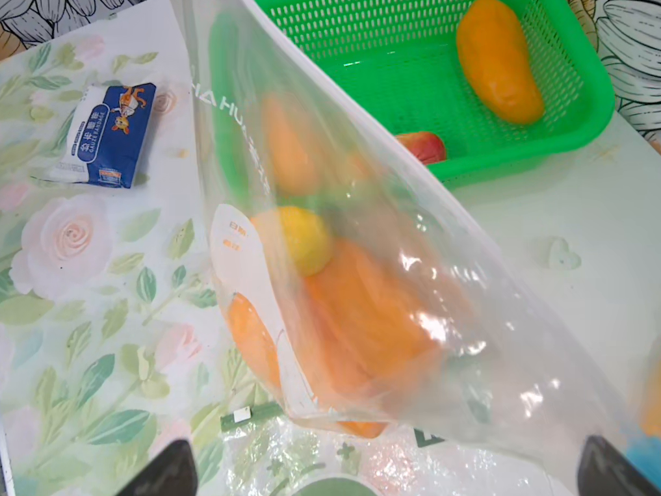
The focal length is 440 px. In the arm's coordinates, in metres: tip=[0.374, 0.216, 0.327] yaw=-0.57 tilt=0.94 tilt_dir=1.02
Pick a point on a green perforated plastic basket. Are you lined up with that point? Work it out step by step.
Green perforated plastic basket: pixel (593, 90)
Where the gripper would land if lowered straight down: (393, 453)
Error right in the image ≈ 0.189 m
Error up in the image ≈ 0.287 m
Image right, in the arm's axes = (cos(yaw), sin(yaw)) = (cos(-0.57), sin(-0.57)) = (0.842, -0.540)
Image up, in the arm's axes = (-sin(yaw), cos(yaw)) = (0.540, 0.842)
Move = error right · image right + error up · image up = 0.189 · (0.842, -0.540) + 0.287 · (0.540, 0.842) = (0.314, 0.140) m
New position = tip + move = (0.374, 0.216) + (0.314, 0.140) = (0.688, 0.356) m
Distance to move = √(0.314² + 0.140²) = 0.344 m
Lined up (within 0.02 m)? 0.344 ≥ 0.02, so no
